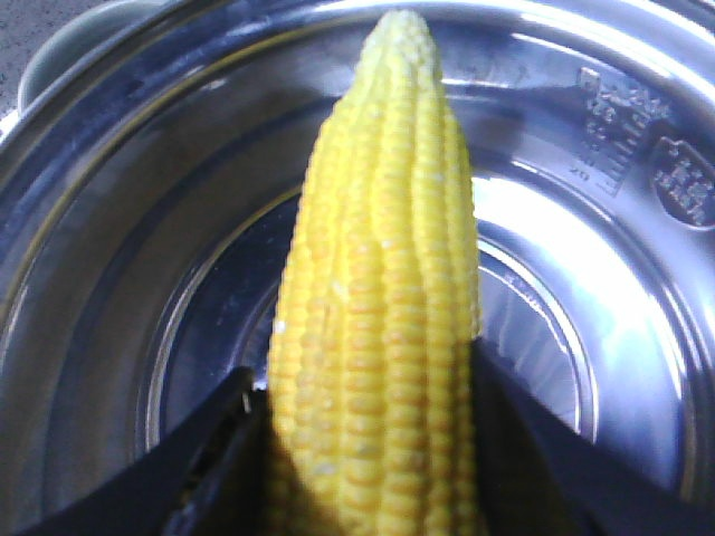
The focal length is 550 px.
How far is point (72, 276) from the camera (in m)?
0.168
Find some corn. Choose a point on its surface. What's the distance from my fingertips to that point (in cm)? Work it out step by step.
Where the fingertips would meet: pixel (368, 406), depth: about 11.7 cm
Corn: pixel (375, 326), depth: about 9.3 cm
Forward = object depth - fingertip depth = 9.3 - 11.7 = -2.4 cm
Right of the fingertips: about 0.1 cm
Down from the fingertips: about -2.0 cm
Straight-line distance = sqrt(forward^2 + right^2 + down^2) = sqrt((-2.4)^2 + 0.1^2 + (-2.0)^2) = 3.1 cm
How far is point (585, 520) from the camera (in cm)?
6.2
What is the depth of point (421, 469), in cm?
8.4
